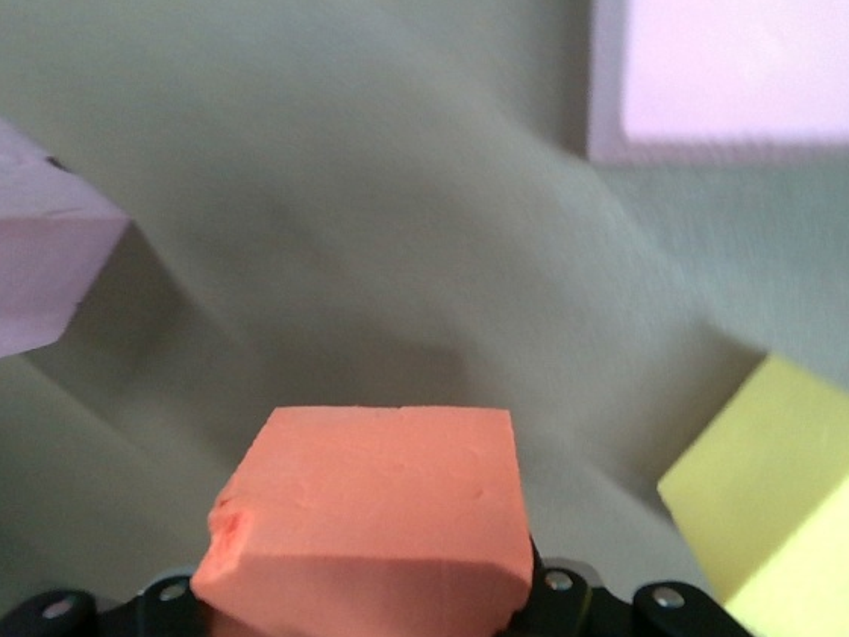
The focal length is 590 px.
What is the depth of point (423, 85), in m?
0.187
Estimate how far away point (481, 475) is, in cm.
12.4
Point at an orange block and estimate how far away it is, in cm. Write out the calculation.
Position in the image: (370, 549)
Opposite edges: (213, 539), (528, 539)
Size in pixels = 528 - 213 = 315 px
Physical size ≈ 5.9 cm
Distance from the camera = focal length × physical size / size in pixels = 590 × 5.9 / 315 = 11.1 cm
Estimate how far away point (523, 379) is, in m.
0.200
